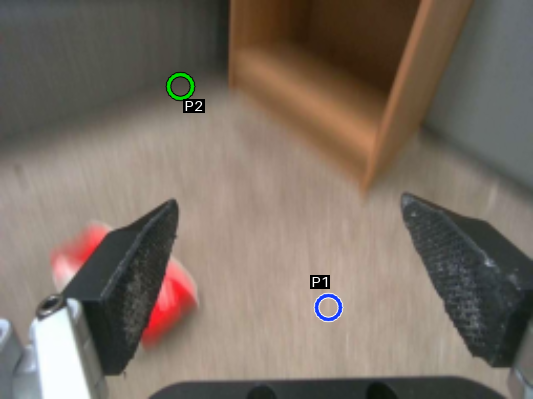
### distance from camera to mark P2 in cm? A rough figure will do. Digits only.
69

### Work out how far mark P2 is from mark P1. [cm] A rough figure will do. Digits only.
57

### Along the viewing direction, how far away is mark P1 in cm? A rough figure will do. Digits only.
33

